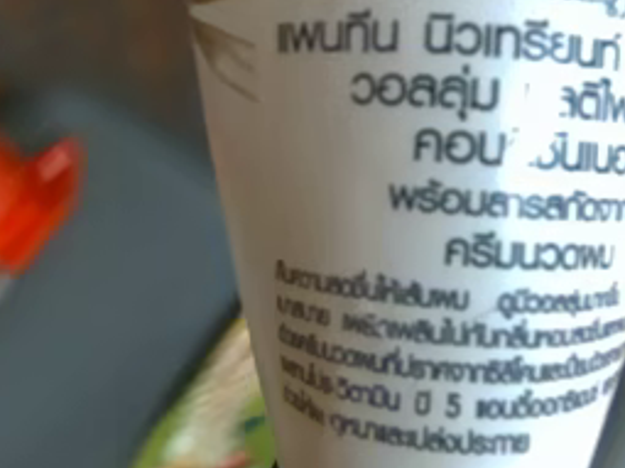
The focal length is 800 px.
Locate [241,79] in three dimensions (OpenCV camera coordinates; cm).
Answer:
(-0.5, -1.2, 6.3)

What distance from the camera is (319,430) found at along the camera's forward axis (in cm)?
6.4

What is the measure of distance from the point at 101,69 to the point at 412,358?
0.372 meters

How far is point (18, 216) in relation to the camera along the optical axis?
369mm

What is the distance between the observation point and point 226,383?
36.7cm

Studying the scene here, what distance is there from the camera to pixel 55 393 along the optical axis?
397mm

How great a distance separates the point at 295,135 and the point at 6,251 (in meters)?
0.340

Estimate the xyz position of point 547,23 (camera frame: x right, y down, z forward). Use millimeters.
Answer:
(16, -14, 52)

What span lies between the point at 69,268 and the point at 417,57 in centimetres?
37.0

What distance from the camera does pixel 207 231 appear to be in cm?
40.8

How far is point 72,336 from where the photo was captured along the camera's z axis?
39.9 centimetres

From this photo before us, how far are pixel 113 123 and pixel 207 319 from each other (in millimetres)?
108

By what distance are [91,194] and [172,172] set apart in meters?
0.040

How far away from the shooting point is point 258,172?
0.063 meters

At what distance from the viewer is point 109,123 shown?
40.8 cm

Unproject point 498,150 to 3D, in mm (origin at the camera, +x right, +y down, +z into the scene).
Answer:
(13, -6, 54)

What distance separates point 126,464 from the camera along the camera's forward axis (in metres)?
0.396
